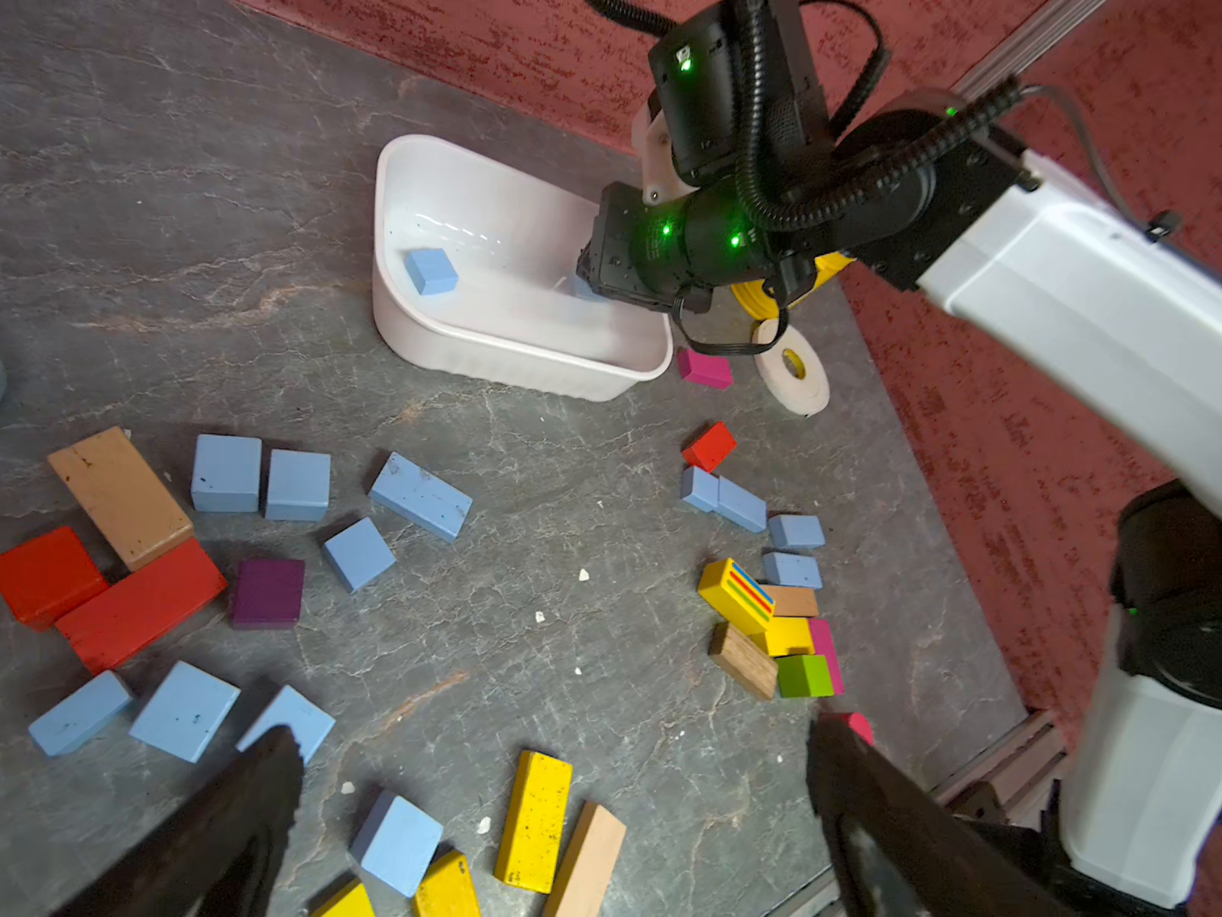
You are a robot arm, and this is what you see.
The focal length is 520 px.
Question: how long is the wood block near (x=110, y=479) actually, not in the image
Answer: about 6.2 cm

Question: Which is closer to the camera if you compare the wood block near (x=110, y=479) and the blue cube near (x=74, y=720)?
Answer: the blue cube

Question: Tell me the distance from the viewpoint to the purple block near (x=267, y=587).
Answer: about 25.7 cm

